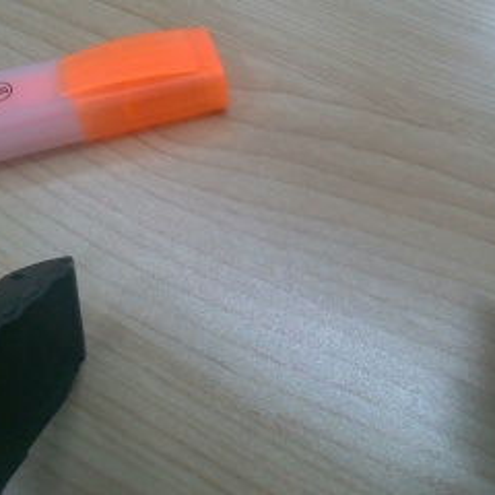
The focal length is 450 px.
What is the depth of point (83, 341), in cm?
9.5
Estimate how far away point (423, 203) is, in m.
0.11
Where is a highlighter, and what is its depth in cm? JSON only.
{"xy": [21, 102], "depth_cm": 11.0}
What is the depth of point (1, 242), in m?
0.11
